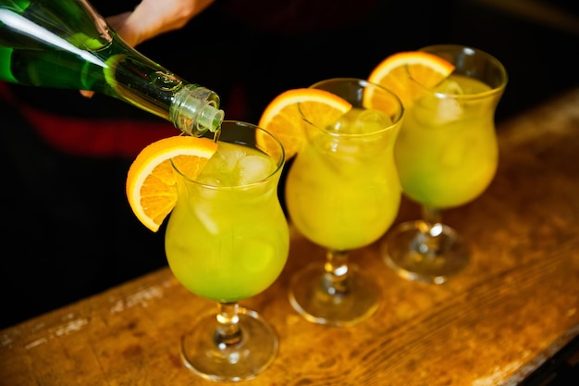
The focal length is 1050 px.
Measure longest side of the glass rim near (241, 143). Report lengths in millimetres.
69mm
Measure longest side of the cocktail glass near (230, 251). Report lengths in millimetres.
170mm
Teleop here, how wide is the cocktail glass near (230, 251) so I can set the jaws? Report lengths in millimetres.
79mm
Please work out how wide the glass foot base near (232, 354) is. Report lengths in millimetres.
69mm
